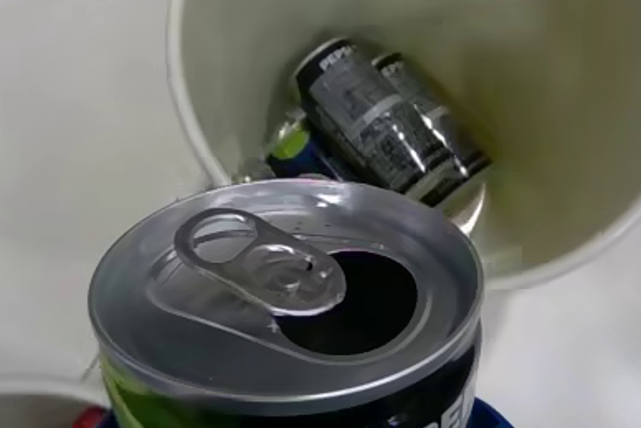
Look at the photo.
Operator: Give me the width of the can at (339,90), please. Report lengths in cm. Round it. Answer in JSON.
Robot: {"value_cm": 5}
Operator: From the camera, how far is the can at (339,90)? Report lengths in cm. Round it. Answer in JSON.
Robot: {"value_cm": 39}
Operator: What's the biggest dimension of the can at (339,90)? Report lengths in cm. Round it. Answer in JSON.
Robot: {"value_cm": 12}
